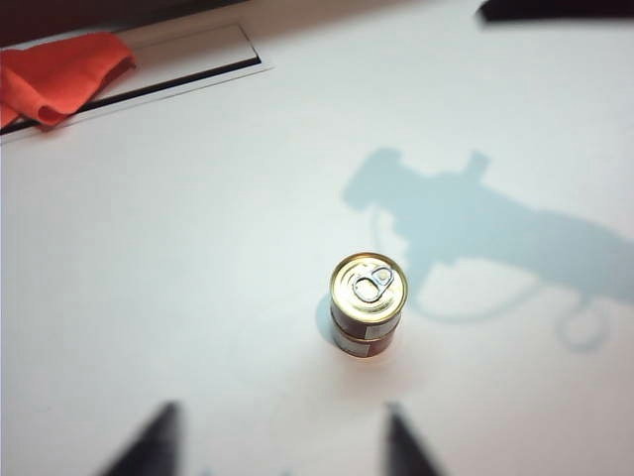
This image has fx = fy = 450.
So how far away from us is the spot at pixel (496, 421) in this picture (centimeters)? Number only.
33.4

So how far away from us is the spot at pixel (55, 363) in this picture (centimeters)? Number only.
35.9

So how far away from us is the spot at pixel (253, 92) in this picture (centimeters)? Number only.
53.4

So how far away from us is the spot at pixel (94, 172) in this picture (centimeters)? Number only.
46.7

So how far away from us is the spot at pixel (469, 322) in this picture (centimeters)? Number only.
37.6

So how far away from us is the spot at pixel (72, 57) in this picture (centimeters)? Number only.
53.6

What is the Euclidean distance between the spot at pixel (294, 219) and the spot at pixel (72, 57) (centimeters)? Number only.
35.0

how far away is the spot at pixel (294, 219) from the camera in this shot
Use centimeters. Number only.
43.4

